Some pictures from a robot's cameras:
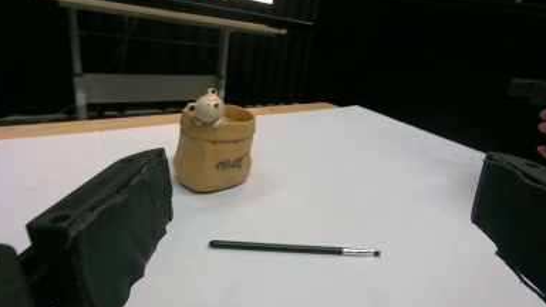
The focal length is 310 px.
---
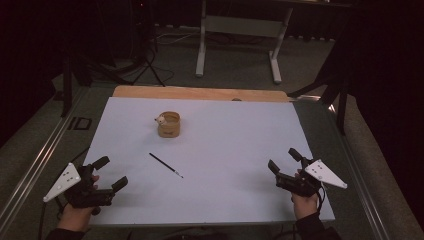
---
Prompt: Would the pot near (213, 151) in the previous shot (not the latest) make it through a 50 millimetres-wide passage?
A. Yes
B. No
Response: B

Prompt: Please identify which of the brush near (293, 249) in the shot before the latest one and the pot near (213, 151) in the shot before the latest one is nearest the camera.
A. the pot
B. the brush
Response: B

